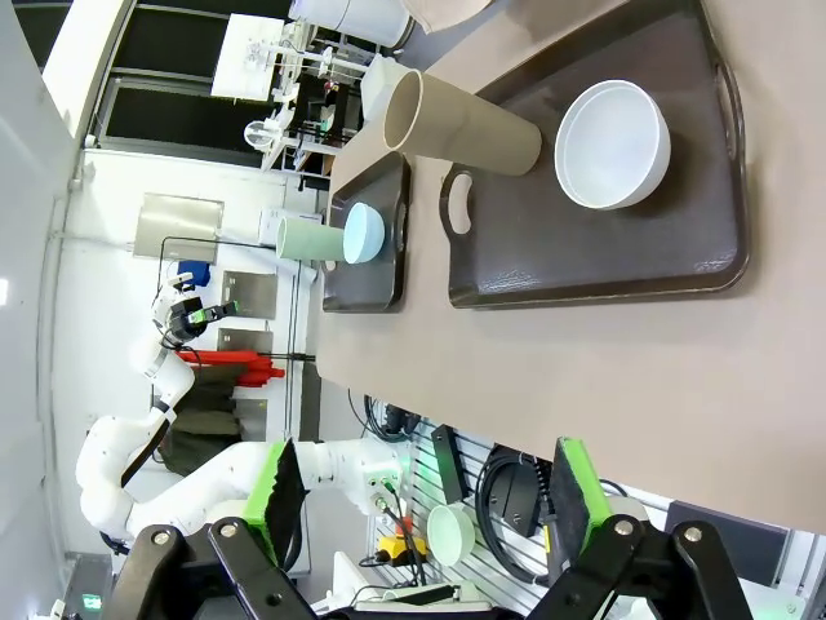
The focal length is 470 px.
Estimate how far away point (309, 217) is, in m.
4.306
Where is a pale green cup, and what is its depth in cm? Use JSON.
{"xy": [302, 239], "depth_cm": 91.0}
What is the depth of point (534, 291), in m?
0.491
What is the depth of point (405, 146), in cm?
43.4
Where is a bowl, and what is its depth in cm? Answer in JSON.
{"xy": [612, 149], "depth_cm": 38.8}
